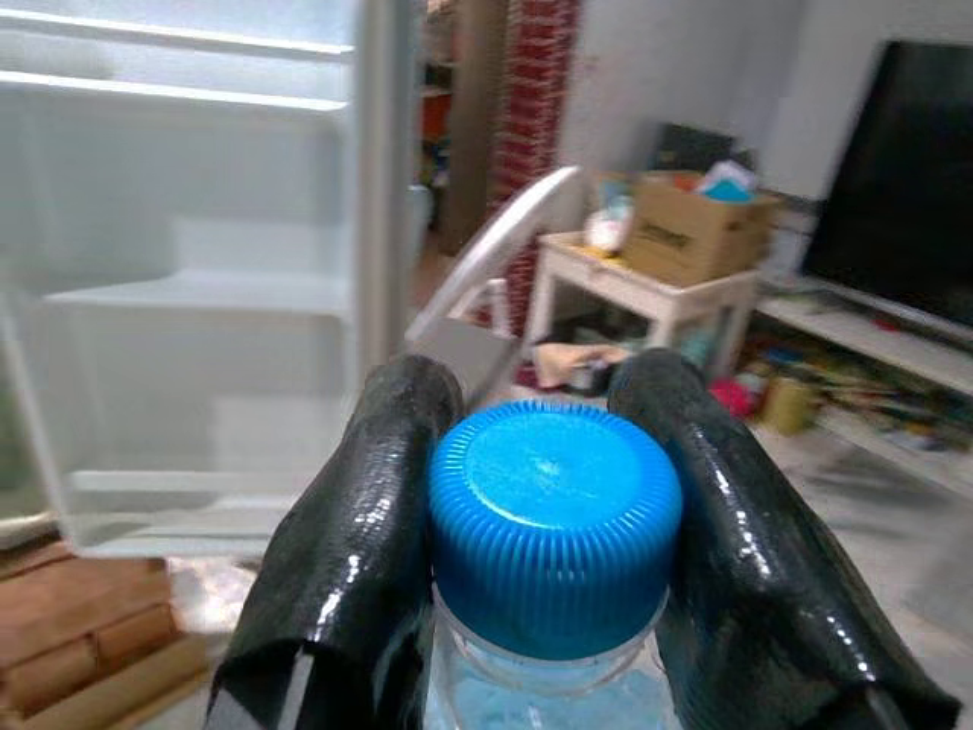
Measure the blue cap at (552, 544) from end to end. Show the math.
Actual size ≈ 3.0 cm
Endpoints: (544, 659), (562, 405)
Size in pixels = sqrt((562 - 544)^2 + (659 - 405)^2) = 255 px
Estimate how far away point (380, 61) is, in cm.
53.0
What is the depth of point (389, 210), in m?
0.608
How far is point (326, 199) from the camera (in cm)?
62.3
